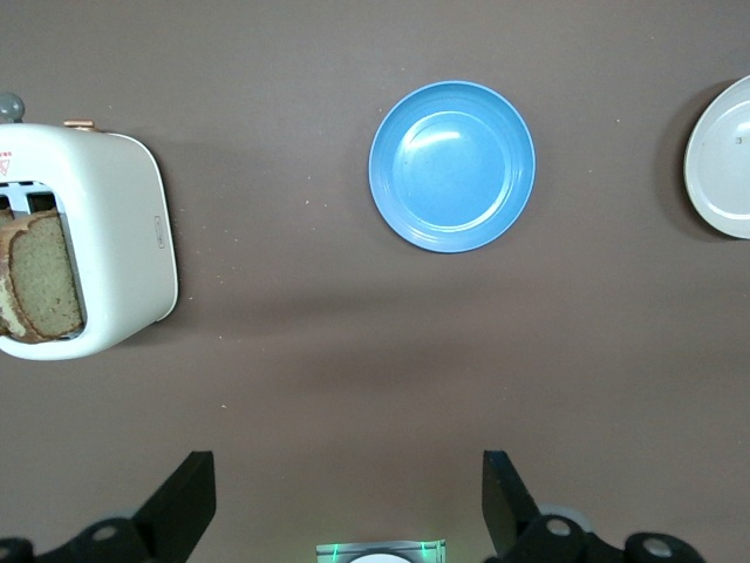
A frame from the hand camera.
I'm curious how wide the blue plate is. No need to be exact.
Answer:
20 cm.
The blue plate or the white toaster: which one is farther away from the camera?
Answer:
The blue plate.
